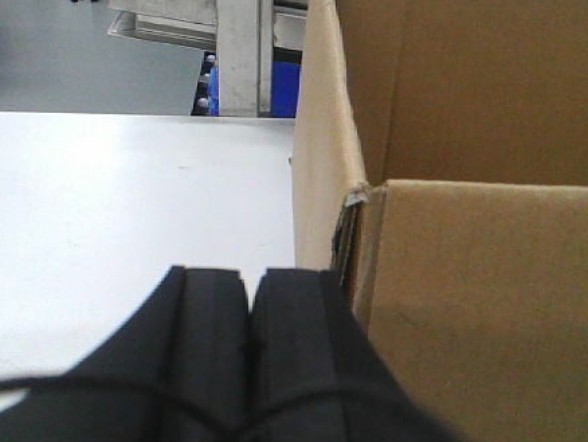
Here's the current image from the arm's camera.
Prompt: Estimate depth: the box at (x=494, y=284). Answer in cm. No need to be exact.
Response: Approx. 19 centimeters.

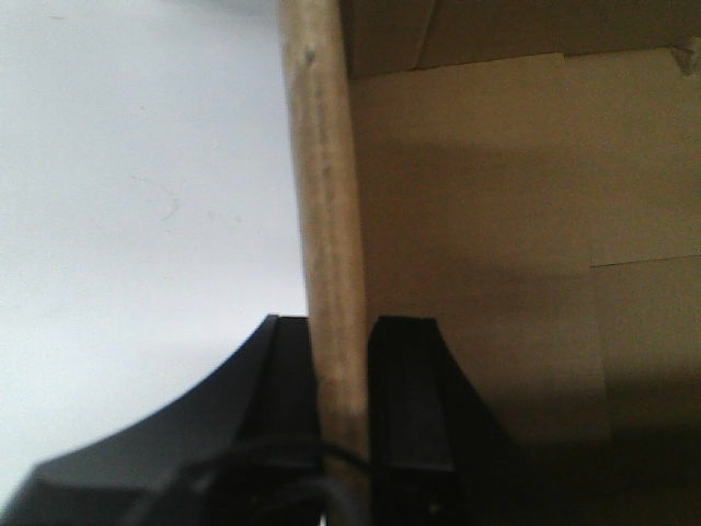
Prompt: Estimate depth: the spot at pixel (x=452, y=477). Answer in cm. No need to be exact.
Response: Approx. 7 centimeters.

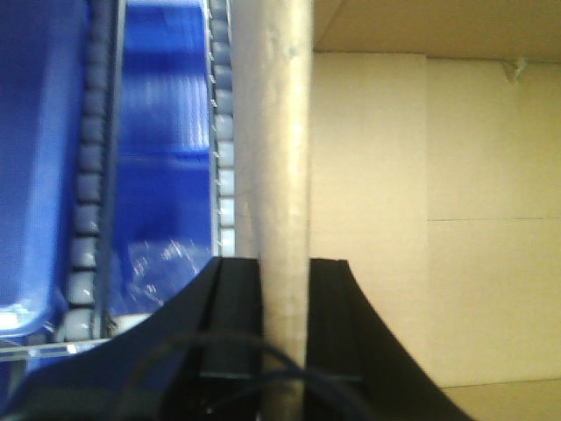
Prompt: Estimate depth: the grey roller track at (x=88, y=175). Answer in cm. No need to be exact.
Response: Approx. 47 centimeters.

